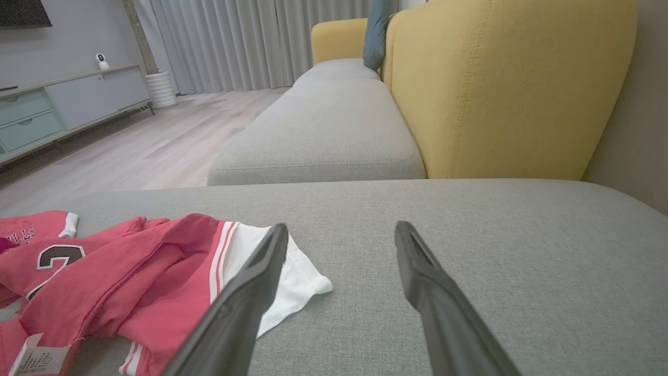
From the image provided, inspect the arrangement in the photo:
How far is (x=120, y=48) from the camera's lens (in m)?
2.90

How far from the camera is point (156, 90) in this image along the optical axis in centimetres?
306.6

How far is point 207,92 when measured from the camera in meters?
3.88

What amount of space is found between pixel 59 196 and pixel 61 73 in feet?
5.38

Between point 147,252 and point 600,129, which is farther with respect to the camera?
point 600,129

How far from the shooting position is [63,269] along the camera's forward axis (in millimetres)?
228

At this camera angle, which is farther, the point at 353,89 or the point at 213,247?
the point at 353,89

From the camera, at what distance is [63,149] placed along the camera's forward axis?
6.963 ft

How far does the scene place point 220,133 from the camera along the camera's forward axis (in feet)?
6.91

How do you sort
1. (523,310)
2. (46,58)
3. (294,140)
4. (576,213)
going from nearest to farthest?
(523,310) < (576,213) < (294,140) < (46,58)

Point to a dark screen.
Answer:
(19,9)

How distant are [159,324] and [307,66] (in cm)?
382.6

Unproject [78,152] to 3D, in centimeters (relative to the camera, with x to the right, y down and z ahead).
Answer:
(-196.4, -27.5, 202.0)

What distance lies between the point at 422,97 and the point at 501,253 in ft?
1.81

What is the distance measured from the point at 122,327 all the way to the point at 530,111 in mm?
663

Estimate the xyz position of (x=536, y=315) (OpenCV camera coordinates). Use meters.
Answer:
(0.179, 0.112, 0.219)

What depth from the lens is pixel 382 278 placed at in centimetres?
26.5

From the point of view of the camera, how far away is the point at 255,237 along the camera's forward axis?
0.30 meters
